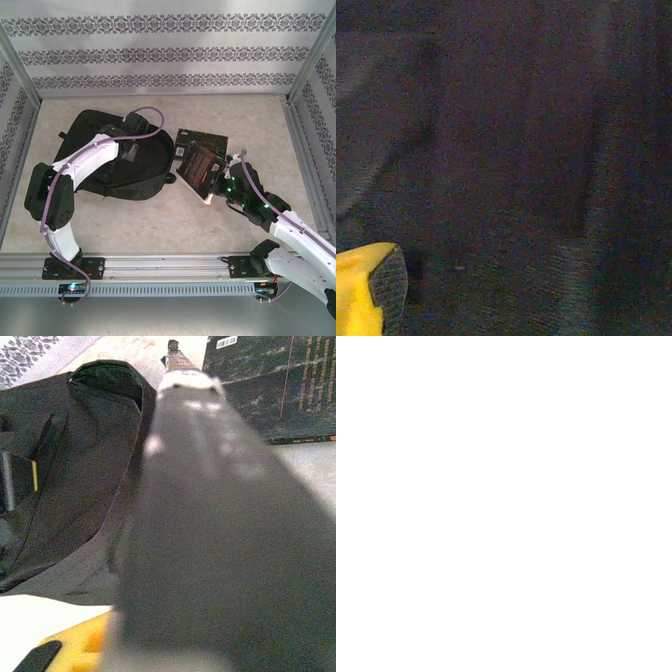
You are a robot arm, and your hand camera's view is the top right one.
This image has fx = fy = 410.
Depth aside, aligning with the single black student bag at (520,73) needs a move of 0.2 in left and 1.4 in up.
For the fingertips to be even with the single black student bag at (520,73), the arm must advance 1.3 in.
